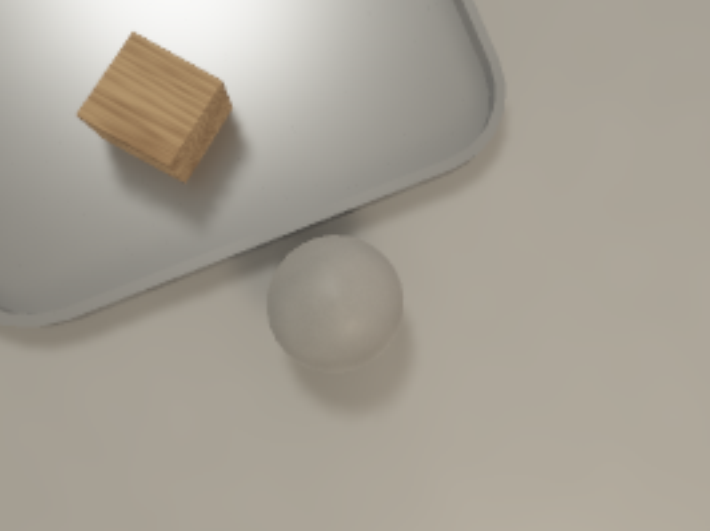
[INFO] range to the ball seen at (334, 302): 11.4 in.
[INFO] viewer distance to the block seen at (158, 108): 12.0 in.
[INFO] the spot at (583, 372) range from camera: 13.7 in.
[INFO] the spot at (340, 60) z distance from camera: 13.8 in.
